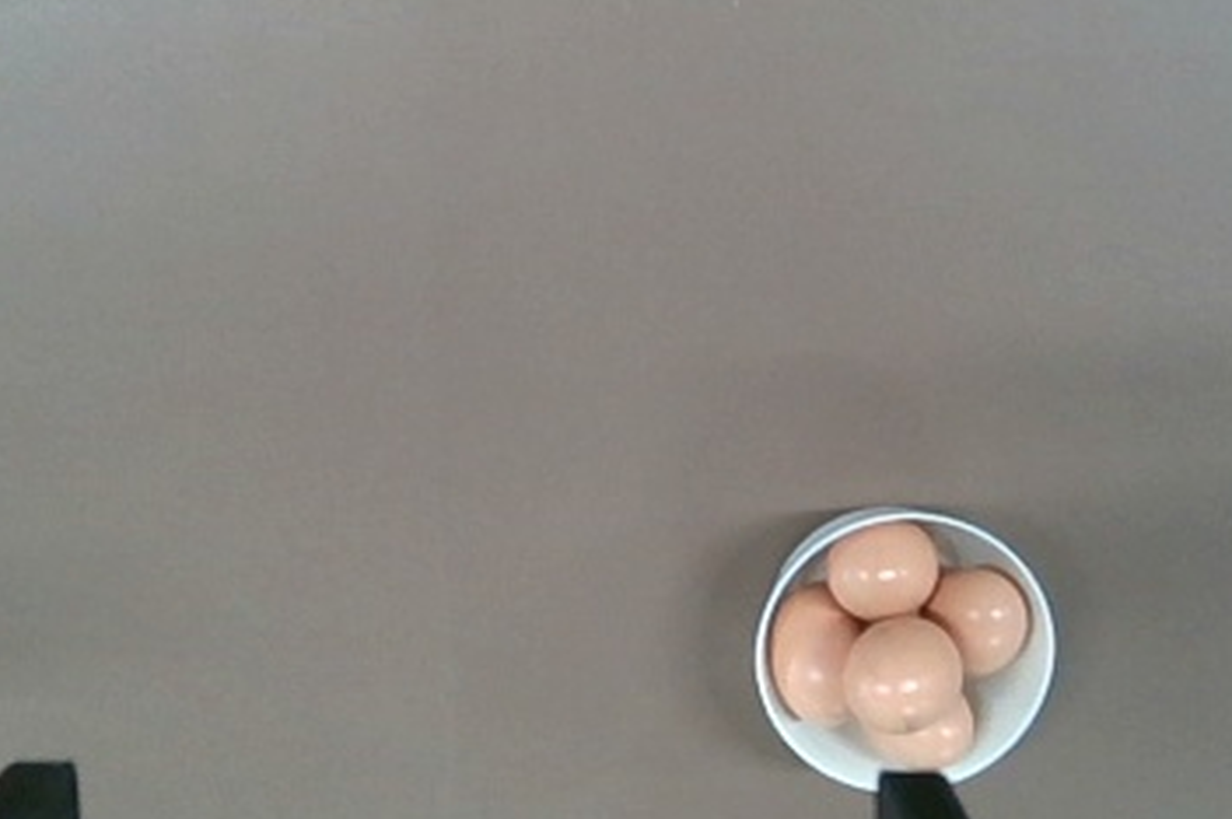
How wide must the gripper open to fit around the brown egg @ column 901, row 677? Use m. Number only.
0.043
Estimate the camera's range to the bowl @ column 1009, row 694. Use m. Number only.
0.541
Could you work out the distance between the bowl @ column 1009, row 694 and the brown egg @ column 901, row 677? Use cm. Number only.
6.7
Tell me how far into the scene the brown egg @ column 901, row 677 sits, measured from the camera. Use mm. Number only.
504
